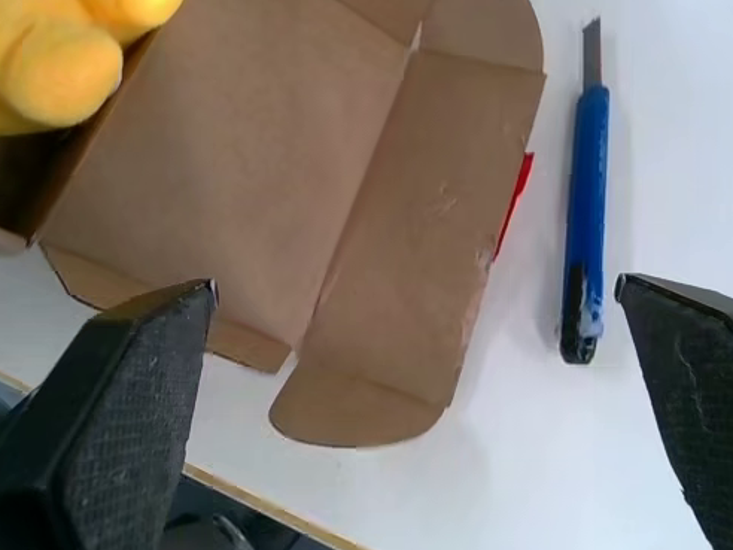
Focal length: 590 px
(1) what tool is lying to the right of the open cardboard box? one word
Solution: cutter
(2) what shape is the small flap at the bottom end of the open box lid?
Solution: it's a flat flap with a rounded outer edge.
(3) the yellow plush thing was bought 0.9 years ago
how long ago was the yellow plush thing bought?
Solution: it was bought 0.9 years ago.
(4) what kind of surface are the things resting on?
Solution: a white tabletop
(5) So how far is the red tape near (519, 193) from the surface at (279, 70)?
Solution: roughly 4 inches
